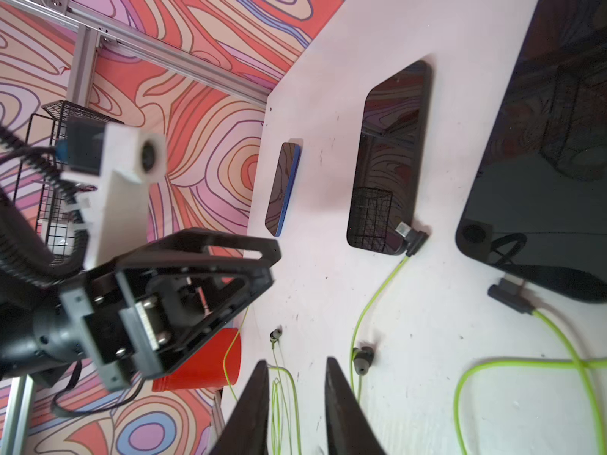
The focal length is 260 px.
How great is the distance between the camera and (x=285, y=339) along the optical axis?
1.189 feet

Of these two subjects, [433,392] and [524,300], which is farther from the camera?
[433,392]

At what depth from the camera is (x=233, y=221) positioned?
65.9cm

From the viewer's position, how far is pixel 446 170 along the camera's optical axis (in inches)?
7.33

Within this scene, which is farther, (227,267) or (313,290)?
(313,290)

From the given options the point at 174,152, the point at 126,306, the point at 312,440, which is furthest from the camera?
the point at 174,152

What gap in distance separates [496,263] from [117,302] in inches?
8.63

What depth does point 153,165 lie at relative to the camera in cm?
18.0

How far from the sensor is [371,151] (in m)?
0.251

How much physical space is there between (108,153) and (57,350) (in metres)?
0.132

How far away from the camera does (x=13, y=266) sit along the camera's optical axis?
6.18 inches

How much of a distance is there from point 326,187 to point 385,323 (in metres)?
0.174

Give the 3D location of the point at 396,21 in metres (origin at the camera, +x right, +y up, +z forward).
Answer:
(0.094, 0.195, 0.260)

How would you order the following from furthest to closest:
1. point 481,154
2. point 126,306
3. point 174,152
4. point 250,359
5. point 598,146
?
point 174,152, point 250,359, point 481,154, point 126,306, point 598,146

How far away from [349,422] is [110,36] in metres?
0.738

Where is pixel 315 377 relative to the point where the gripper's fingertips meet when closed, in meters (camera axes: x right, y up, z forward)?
(0.014, -0.106, 0.190)

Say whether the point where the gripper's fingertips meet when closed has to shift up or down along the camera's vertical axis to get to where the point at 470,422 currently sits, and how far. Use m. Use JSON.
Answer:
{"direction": "down", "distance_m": 0.054}

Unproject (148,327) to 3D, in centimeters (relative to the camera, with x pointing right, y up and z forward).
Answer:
(-8.8, -5.3, 14.2)

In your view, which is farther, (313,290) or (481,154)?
(313,290)

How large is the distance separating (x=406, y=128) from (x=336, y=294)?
16.5cm

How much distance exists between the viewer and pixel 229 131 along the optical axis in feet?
2.144

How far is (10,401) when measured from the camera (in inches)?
17.82

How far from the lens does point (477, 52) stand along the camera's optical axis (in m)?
0.180

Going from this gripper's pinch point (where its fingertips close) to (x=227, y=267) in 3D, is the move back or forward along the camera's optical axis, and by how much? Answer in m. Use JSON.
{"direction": "forward", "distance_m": 0.059}

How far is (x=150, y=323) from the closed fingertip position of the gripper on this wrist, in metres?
0.098

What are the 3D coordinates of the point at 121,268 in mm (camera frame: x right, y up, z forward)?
(-99, -21, 136)

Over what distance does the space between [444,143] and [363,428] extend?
18.8cm
